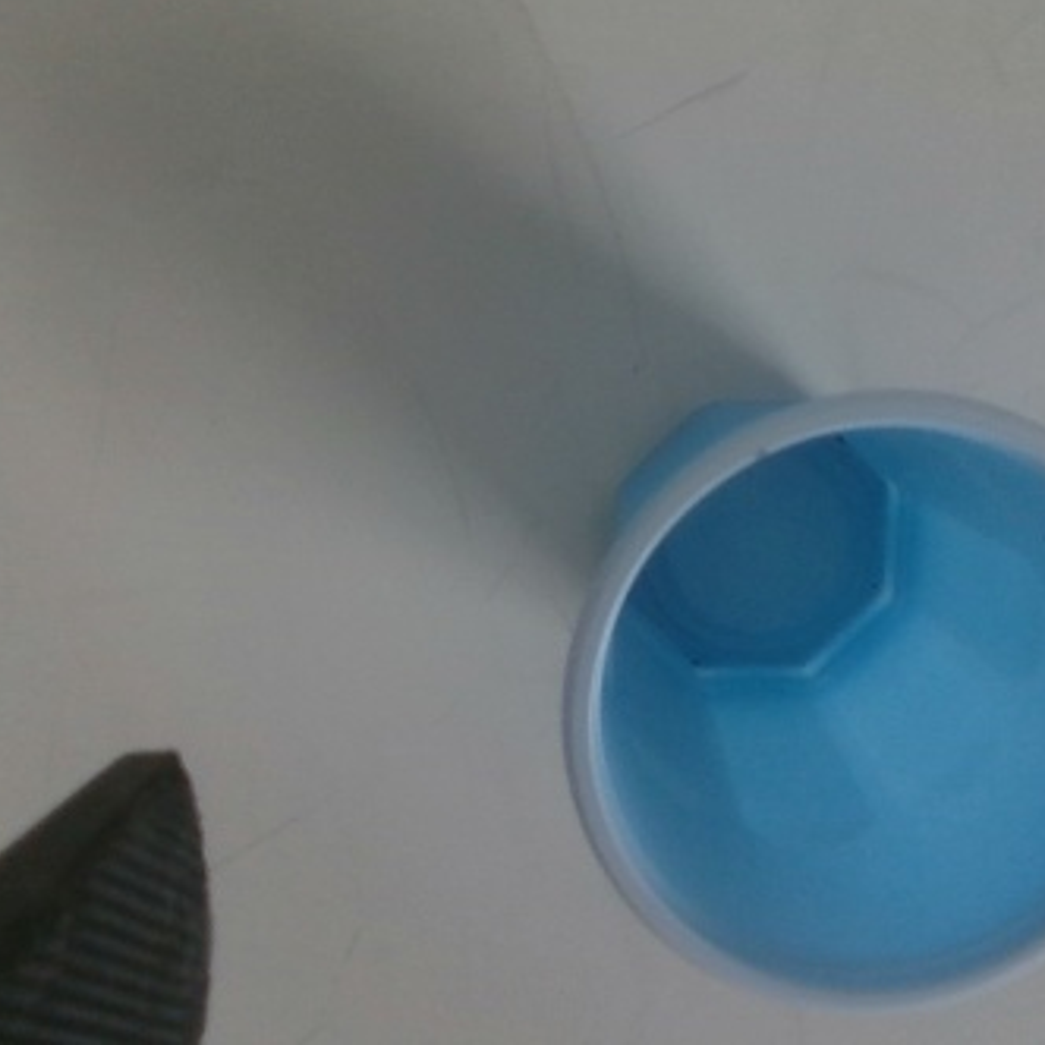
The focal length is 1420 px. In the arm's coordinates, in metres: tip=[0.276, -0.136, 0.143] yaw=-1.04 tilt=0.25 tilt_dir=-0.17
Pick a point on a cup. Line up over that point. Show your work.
Cup: pixel (857, 703)
Spot straight below the gripper: (570, 675)
Error right in the picture ≈ 0.048 m
Error up in the picture ≈ -0.019 m
Picture right, in the arm's axes = (cos(yaw), sin(yaw)) = (cos(-1.04), sin(-1.04)) = (0.506, -0.862)
Picture up, in the arm's axes = (-sin(yaw), cos(yaw)) = (0.862, 0.506)
Move = error right × picture right + error up × picture up = 0.048 × (0.506, -0.862) + (-0.019) × (0.862, 0.506) = (0.008, -0.051) m
Goal = tip + move = (0.276, -0.136) + (0.008, -0.051) = (0.284, -0.187) m
Distance to move = √(0.008² + (-0.051)²) = 0.052 m
Lined up already (within 0.02 m)? 0.052 ≥ 0.02, so no
